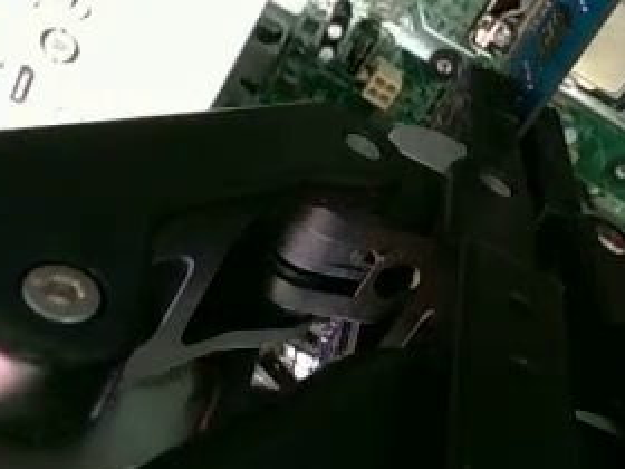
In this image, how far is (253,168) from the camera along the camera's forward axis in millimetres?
104

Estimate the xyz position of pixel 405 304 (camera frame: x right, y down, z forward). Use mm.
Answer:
(12, 9, 115)

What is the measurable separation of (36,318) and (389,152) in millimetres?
59

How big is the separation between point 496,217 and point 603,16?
1.93 inches

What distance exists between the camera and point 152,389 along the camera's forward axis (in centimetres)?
9.4

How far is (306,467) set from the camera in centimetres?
7.5

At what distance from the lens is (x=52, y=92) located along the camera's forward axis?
159 mm

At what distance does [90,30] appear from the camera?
15.1cm

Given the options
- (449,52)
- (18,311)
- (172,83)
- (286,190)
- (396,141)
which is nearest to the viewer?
(18,311)

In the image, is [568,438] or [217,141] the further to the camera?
[217,141]

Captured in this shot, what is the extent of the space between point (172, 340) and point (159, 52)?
2.63 inches

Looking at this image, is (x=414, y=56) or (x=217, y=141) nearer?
(x=217, y=141)

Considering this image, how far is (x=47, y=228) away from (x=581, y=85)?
0.774 feet

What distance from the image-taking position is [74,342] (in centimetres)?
7.4

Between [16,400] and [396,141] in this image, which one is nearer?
[16,400]

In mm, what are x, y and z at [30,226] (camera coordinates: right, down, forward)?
(-25, -1, 83)

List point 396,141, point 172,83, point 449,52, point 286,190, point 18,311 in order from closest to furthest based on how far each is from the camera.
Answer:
point 18,311
point 286,190
point 396,141
point 172,83
point 449,52

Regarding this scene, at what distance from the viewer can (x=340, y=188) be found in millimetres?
109

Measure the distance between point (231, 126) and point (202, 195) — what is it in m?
0.016

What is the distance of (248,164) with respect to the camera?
4.08 inches

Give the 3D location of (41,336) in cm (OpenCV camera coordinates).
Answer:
(-2.1, 0.8, 7.4)

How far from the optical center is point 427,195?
0.125 meters
